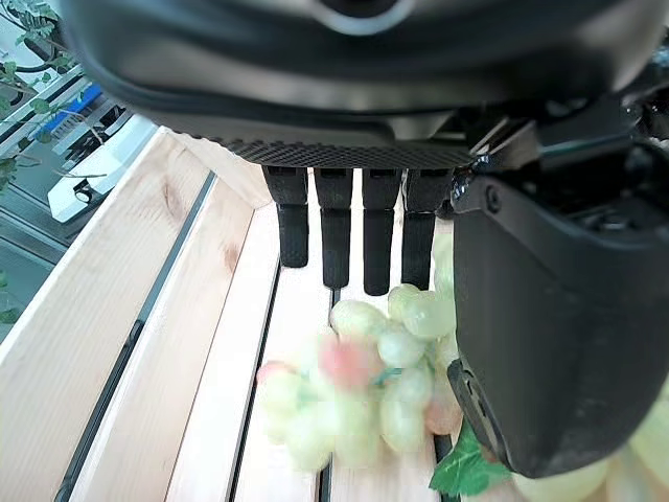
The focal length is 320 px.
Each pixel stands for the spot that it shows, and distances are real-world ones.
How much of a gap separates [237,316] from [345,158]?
0.827 ft

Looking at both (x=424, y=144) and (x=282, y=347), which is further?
(x=282, y=347)

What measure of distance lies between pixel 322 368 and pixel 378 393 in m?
0.03

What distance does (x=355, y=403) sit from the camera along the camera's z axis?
15.8 centimetres

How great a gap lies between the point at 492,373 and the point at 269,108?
8.3 cm

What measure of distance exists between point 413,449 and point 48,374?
0.692 feet

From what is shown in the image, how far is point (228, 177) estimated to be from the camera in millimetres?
356

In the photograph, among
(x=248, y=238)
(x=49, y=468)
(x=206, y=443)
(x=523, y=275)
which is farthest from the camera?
(x=248, y=238)

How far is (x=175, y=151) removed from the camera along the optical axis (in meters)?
0.31

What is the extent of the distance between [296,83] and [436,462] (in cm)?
18.4

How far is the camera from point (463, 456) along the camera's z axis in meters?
0.13

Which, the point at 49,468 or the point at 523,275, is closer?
the point at 523,275

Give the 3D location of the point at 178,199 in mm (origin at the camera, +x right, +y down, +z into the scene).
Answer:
(-165, -61, 303)

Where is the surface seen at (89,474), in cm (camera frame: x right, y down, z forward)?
(-15.6, 12.6, 18.8)

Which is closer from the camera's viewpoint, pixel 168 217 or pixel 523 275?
pixel 523 275

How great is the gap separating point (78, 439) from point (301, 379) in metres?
0.14

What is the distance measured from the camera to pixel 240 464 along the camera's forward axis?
0.697 ft

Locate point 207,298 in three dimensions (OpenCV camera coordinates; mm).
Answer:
(-134, 33, 297)

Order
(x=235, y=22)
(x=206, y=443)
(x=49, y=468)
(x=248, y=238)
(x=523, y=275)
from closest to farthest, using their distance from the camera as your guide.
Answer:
(x=235, y=22)
(x=523, y=275)
(x=49, y=468)
(x=206, y=443)
(x=248, y=238)

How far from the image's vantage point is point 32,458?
0.17 metres

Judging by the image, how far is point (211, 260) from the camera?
31.3 cm

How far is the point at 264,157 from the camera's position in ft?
0.25

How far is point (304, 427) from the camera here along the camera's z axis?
16.6 cm
